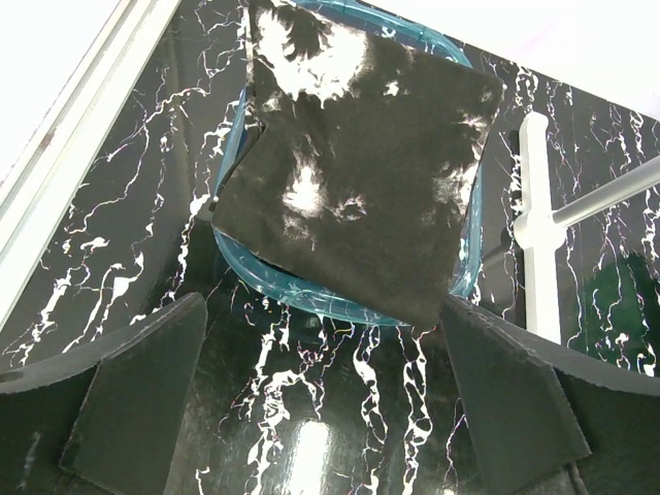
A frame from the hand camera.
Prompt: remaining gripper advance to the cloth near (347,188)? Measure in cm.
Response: ~20.4 cm.

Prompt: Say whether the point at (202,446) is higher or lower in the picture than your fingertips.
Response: Lower.

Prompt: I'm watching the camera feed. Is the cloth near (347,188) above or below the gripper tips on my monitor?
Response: Above.

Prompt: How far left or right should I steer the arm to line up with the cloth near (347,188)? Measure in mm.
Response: 15 mm to the right.

